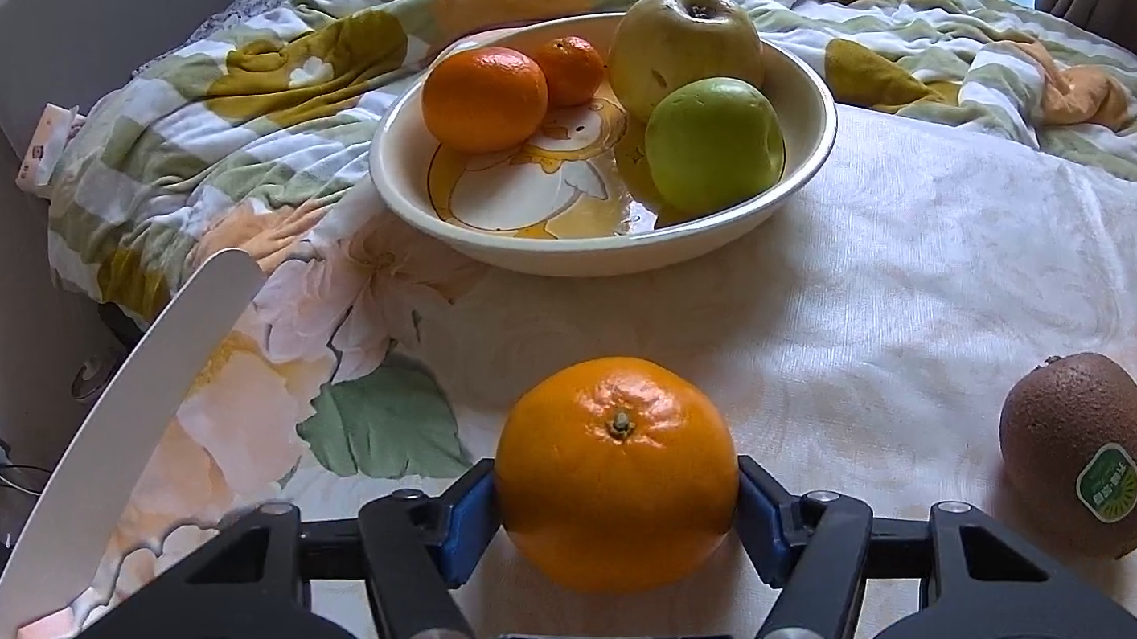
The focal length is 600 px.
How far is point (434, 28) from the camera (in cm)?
76.3
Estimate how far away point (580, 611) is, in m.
0.144
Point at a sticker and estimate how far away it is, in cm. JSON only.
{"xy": [1109, 485], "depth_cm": 11.2}
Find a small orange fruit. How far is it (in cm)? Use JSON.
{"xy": [617, 478], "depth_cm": 11.3}
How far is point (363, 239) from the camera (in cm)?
24.3
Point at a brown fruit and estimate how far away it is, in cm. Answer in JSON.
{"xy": [1078, 428], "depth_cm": 12.2}
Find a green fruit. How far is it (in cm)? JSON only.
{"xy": [716, 149], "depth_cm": 19.3}
